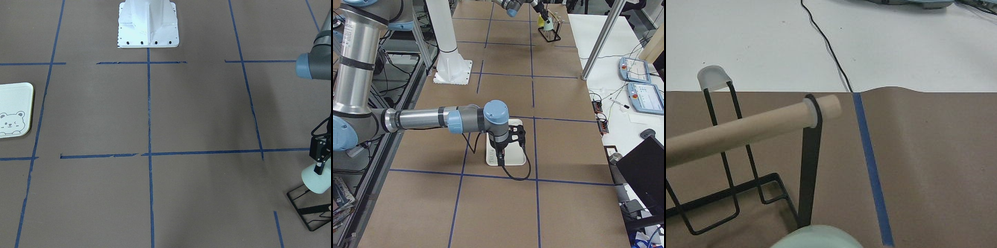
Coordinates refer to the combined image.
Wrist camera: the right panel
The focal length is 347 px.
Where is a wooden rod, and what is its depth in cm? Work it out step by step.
Location: (694, 141)
Edge pixels: (677, 136), (685, 162)
Span in the image = √((685 − 677)² + (162 − 136)²) = 27 px
Physical span ≈ 1.4 cm
Distance = focal length × physical span ÷ span in the image = 347 × 1.4 ÷ 27 = 18.0 cm
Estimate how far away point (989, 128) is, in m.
0.41
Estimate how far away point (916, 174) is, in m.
0.37
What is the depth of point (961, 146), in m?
0.40
